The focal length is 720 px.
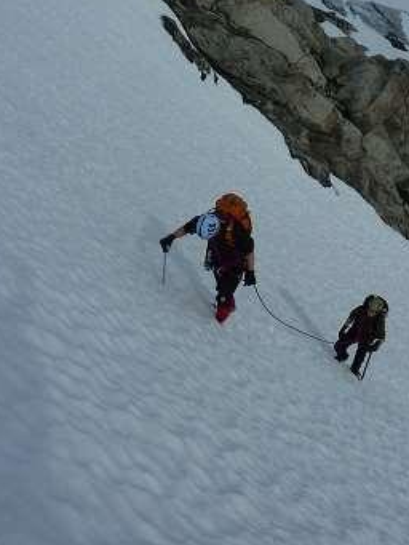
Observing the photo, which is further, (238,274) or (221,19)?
(221,19)

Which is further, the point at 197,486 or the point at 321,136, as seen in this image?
the point at 321,136

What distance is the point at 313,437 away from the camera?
29.2 feet

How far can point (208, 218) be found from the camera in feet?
30.3

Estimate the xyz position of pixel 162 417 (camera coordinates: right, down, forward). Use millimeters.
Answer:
(-370, 1295, 6633)

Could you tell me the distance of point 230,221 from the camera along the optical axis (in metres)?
9.46

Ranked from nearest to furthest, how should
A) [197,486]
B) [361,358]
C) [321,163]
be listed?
1. [197,486]
2. [361,358]
3. [321,163]

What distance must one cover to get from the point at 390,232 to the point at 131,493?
20.7 m

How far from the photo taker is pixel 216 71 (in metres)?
25.7

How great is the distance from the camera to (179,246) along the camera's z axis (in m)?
12.0

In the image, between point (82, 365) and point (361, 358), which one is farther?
point (361, 358)

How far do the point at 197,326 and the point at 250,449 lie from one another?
102 inches

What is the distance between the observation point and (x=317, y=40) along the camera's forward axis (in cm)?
3089

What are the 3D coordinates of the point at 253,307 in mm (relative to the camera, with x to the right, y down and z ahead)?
(837, 591, 12279)

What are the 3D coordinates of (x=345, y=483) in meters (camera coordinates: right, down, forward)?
(1.59, 2.36, 8.18)

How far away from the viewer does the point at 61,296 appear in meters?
7.46

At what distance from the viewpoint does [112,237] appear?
33.6 ft

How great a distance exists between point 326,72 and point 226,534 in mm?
27709

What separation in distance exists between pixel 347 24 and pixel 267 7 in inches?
1426

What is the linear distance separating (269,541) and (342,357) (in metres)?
7.04

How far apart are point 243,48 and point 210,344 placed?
19758 millimetres

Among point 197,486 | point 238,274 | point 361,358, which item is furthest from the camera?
point 361,358

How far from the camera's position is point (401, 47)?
2620 inches
